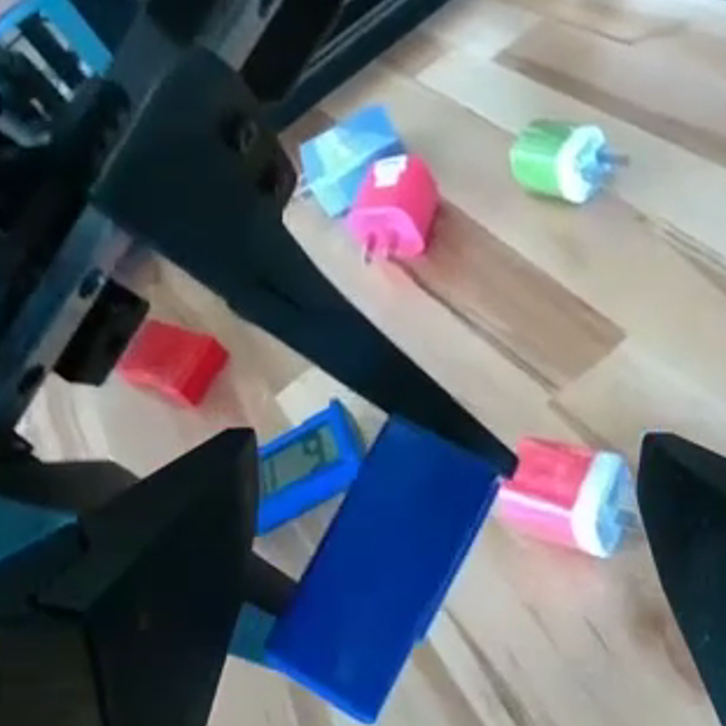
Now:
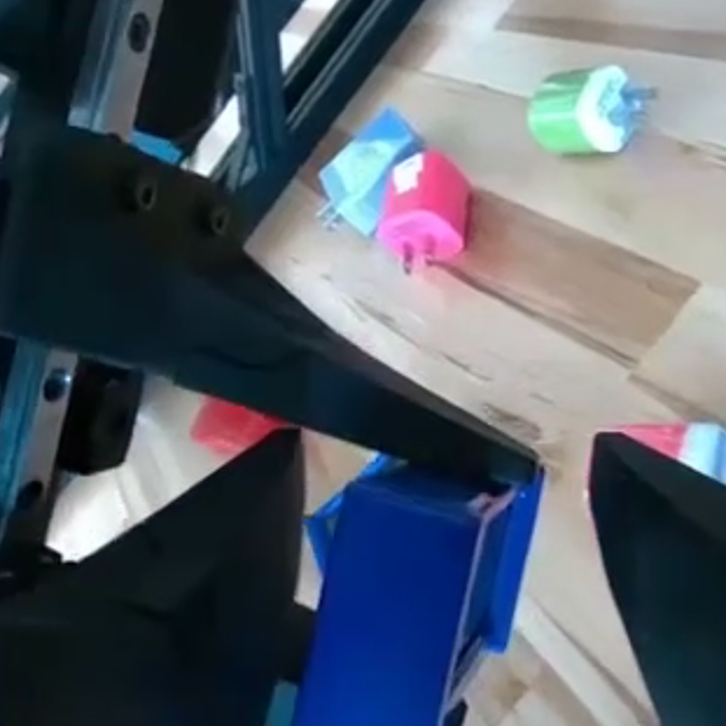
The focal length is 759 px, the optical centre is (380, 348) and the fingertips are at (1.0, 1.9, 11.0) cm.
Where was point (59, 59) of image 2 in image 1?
out of view
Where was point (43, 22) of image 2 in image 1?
out of view
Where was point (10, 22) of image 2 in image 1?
out of view
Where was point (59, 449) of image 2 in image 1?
[67, 346]
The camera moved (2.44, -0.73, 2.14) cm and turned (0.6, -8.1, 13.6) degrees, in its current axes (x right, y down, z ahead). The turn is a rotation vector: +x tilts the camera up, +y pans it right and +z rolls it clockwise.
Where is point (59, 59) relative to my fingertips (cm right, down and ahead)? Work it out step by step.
In image 1: out of view, so can't triangulate
Depth ≈ 11.8 cm
Right of the camera = (x - centre x) · depth / focal length = (59 - 380) · 11.8 / 759 = -5.0 cm
Down from the camera = (y - centre y) · depth / focal length = (59 - 348) · 11.8 / 759 = -4.5 cm
From the fingertips = (right, down, depth) - fingertips = (-5.0, -4.5, 11.8) - (1.0, 1.9, 11.0) = (-6.0, -6.4, 0.8) cm
Is that point where the fingertips would close? no
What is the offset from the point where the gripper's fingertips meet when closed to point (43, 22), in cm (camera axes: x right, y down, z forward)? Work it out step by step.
In image 1: out of view, so can't triangulate
Depth ≈ 11.2 cm
Right of the camera = (x - centre x) · depth / focal length = (43 - 380) · 11.2 / 759 = -5.0 cm
Down from the camera = (y - centre y) · depth / focal length = (22 - 348) · 11.2 / 759 = -4.8 cm
From the fingertips = (right, down, depth) - fingertips = (-5.0, -4.8, 11.2) - (1.0, 1.9, 11.0) = (-6.0, -6.7, 0.2) cm
Is that point where the fingertips would close? no
